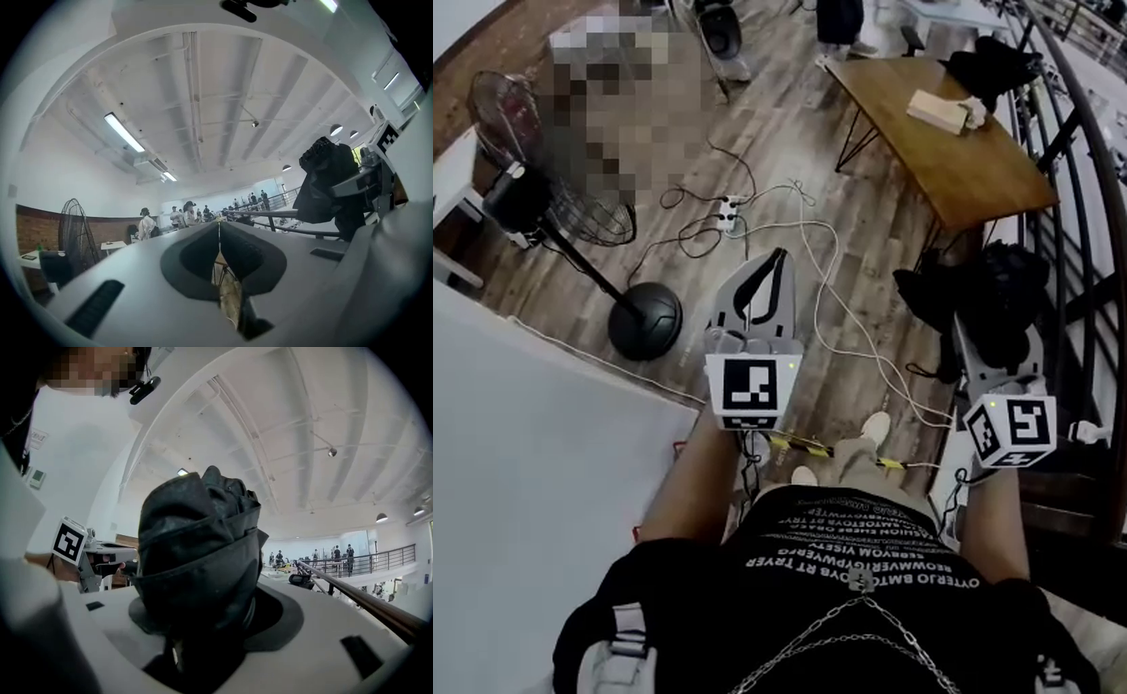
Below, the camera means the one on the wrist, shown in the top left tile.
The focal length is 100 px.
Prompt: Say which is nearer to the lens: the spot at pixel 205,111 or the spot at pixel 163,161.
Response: the spot at pixel 205,111

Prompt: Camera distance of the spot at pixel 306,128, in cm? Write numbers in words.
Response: three hundred fifty centimetres

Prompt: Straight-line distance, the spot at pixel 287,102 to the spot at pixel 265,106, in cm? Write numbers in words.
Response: seventy-three centimetres

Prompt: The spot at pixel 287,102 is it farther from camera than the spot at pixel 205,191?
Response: no

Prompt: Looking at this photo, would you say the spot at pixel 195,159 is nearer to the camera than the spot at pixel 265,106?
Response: no

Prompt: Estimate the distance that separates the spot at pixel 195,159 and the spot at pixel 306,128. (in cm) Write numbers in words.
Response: five hundred eleven centimetres

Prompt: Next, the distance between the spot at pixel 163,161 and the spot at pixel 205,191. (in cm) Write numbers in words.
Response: two hundred fifty-one centimetres

